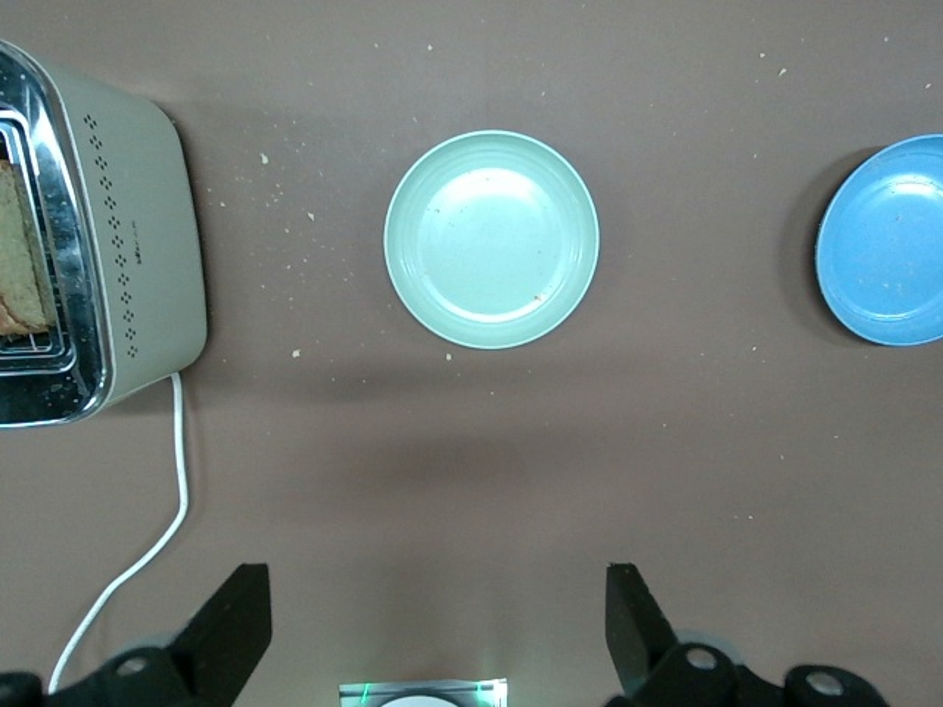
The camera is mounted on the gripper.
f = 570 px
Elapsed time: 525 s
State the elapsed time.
525 s
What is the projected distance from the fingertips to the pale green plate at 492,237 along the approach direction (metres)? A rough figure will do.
Approx. 0.39 m.
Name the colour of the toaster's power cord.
White
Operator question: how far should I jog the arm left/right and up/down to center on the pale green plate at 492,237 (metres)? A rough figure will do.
That's 0.03 m right and 0.14 m up.
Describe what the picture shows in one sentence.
A toaster with a slice of bread in it sits on a crumb-strewn brownish-grey surface beside a pale green plate and a blue plate, with black gripper parts at the bottom edge.
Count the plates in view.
There are two plates.
